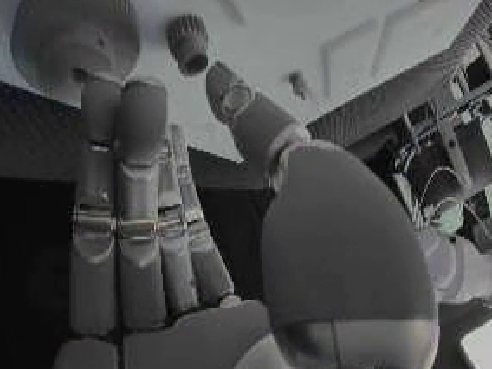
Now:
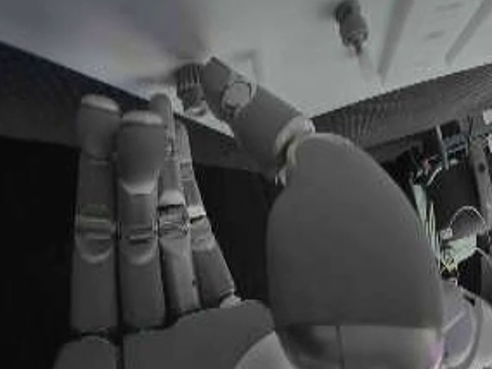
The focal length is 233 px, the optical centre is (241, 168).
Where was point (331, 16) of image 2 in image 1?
[285, 77]
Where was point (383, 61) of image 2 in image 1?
[325, 89]
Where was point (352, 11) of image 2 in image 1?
[295, 74]
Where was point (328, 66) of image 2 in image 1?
[289, 100]
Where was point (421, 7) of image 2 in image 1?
[336, 60]
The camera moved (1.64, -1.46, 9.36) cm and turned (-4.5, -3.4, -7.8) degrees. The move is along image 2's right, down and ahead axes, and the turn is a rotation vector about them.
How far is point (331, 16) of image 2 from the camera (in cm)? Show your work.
Same point in image 1: (285, 77)
Lens distortion: too large to triangulate
Depth ≈ 10.4 cm
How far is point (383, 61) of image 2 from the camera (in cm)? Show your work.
Same point in image 1: (325, 89)
Lens distortion: too large to triangulate
Depth ≈ 14.8 cm
